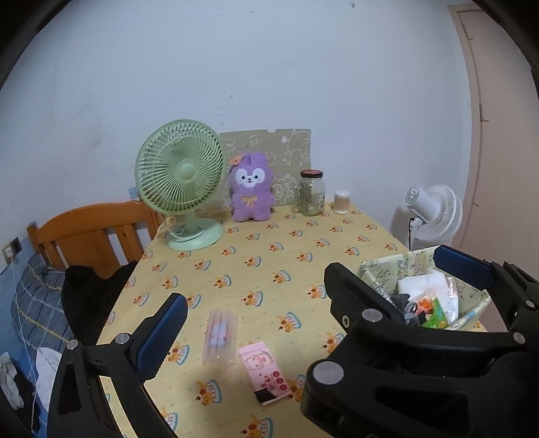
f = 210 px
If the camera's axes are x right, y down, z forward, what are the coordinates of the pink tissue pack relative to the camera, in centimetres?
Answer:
(-0.2, 18.1, 20.8)
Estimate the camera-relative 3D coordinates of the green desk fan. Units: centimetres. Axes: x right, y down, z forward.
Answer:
(-18.7, -15.1, 37.7)
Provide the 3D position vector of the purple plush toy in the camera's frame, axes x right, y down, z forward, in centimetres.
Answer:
(-5.5, -10.7, 61.2)
